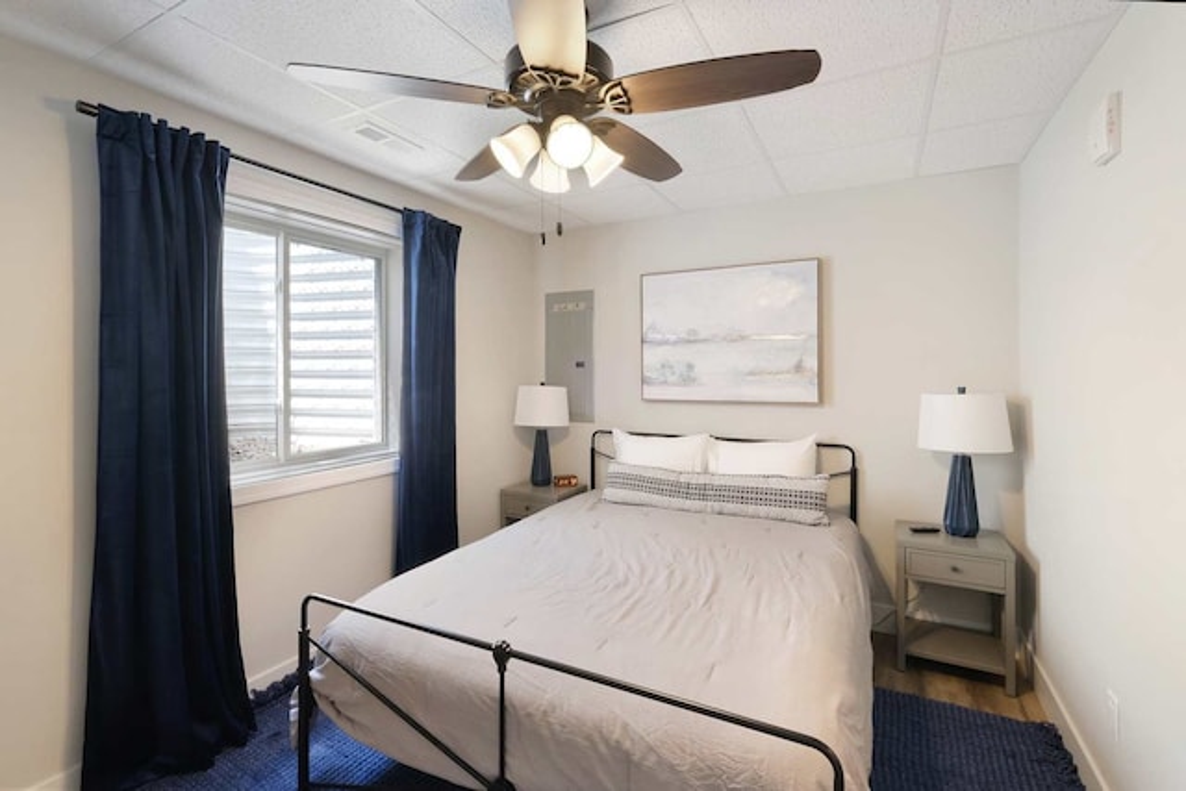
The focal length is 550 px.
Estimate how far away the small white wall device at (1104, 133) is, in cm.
166.9
